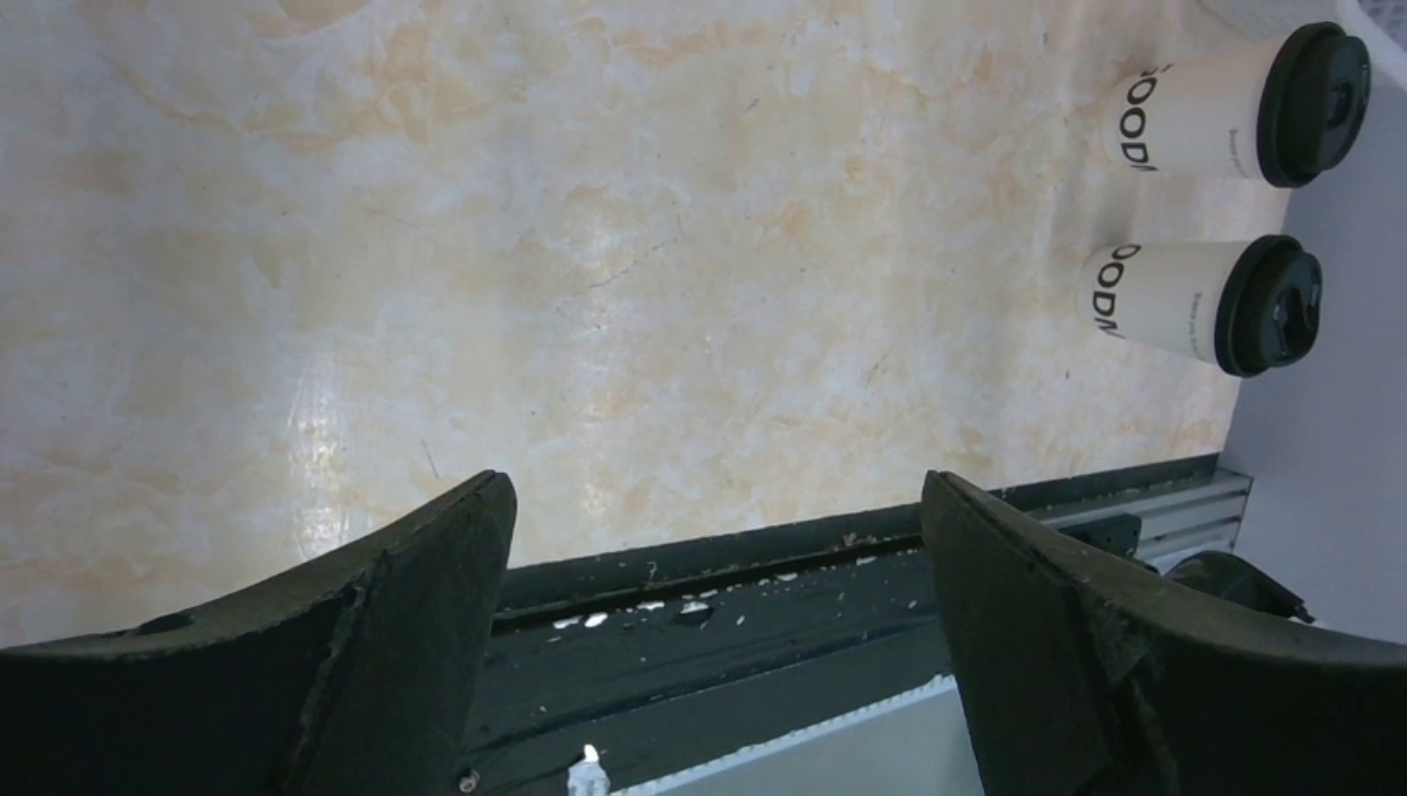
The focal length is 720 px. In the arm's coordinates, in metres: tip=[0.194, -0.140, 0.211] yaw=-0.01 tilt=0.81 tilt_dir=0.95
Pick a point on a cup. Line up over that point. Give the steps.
Cup: pixel (1248, 111)
Going straight down, the gripper lands at: (483, 351)
Error right in the image ≈ 0.407 m
Error up in the image ≈ 0.119 m
Image right, in the arm's axes = (cos(yaw), sin(yaw)) = (cos(-0.01), sin(-0.01)) = (1.000, -0.010)
Image up, in the arm's axes = (-sin(yaw), cos(yaw)) = (0.010, 1.000)
Move = error right × image right + error up × image up = 0.407 × (1.000, -0.010) + 0.119 × (0.010, 1.000) = (0.408, 0.115) m
Target = tip + move = (0.194, -0.140) + (0.408, 0.115) = (0.602, -0.025) m
Distance to move = √(0.408² + 0.115²) = 0.424 m
Lined up to begin with (within 0.02 m)? 0.424 ≥ 0.02, so no
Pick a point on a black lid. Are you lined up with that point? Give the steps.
Black lid: pixel (1268, 310)
Going straight down, the gripper lands at: (483, 351)
Error right in the image ≈ 0.428 m
Error up in the image ≈ 0.007 m
Image right, in the arm's axes = (cos(yaw), sin(yaw)) = (cos(-0.01), sin(-0.01)) = (1.000, -0.010)
Image up, in the arm's axes = (-sin(yaw), cos(yaw)) = (0.010, 1.000)
Move = error right × image right + error up × image up = 0.428 × (1.000, -0.010) + 0.007 × (0.010, 1.000) = (0.428, 0.003) m
Target = tip + move = (0.194, -0.140) + (0.428, 0.003) = (0.622, -0.137) m
Distance to move = √(0.428² + 0.003²) = 0.428 m
Lined up (within 0.02 m)? 0.428 ≥ 0.02, so no
